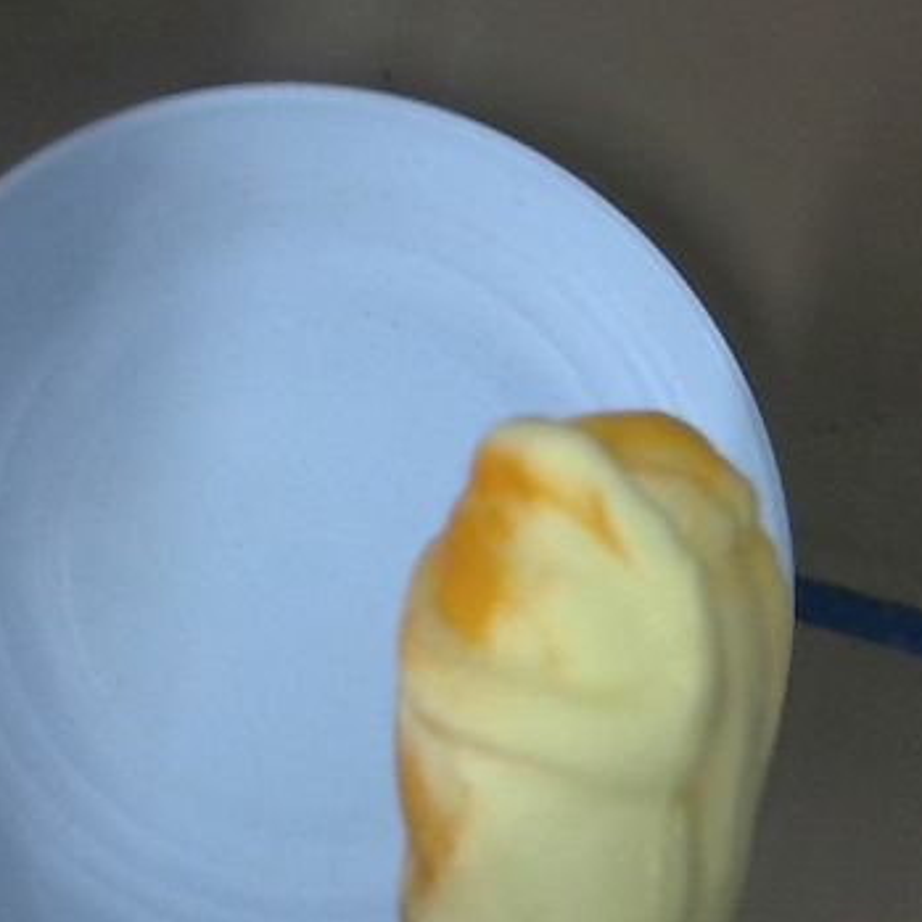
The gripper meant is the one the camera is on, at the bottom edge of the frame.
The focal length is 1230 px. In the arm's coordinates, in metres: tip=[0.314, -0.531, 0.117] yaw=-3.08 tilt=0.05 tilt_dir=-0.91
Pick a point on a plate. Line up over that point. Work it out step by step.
Plate: at (165, 413)
Where the gripper would land: (550, 901)
Offset right in the picture: about -0.079 m
Offset up in the picture: about 0.062 m
Picture right, in the arm's axes = (cos(yaw), sin(yaw)) = (cos(-3.08), sin(-3.08)) = (-0.998, -0.062)
Picture up, in the arm's axes = (-sin(yaw), cos(yaw)) = (0.062, -0.998)
Move = offset right * picture right + offset up * picture up = -0.079 * (-0.998, -0.062) + 0.062 * (0.062, -0.998) = (0.083, -0.057) m
Goal = tip + move = (0.314, -0.531) + (0.083, -0.057) = (0.397, -0.588) m
Distance to move = sqrt(0.083^2 + (-0.057)^2) = 0.101 m
Lined up already (within 0.02 m)? 0.101 >= 0.02, so no
